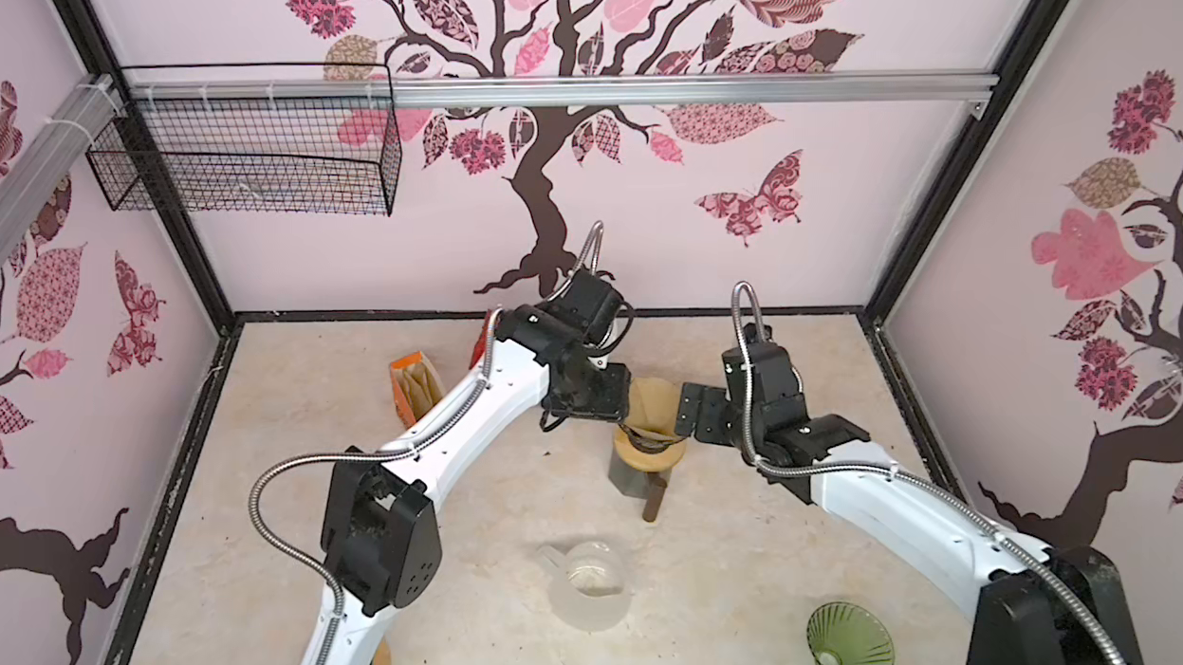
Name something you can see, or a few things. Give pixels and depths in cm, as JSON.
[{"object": "green glass dripper", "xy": [848, 643], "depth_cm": 84.4}, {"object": "frosted white glass pitcher", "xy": [590, 587], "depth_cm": 91.6}, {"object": "black wire basket", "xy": [211, 140], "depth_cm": 96.3}]
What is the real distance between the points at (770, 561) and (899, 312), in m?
0.58
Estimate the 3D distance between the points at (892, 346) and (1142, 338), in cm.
49.8
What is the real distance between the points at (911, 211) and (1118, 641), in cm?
85.6
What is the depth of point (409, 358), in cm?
102.8
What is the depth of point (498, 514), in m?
0.98
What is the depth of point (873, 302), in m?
1.25
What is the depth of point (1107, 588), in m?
0.45
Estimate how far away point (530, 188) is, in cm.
110.0
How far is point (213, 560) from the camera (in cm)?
94.0
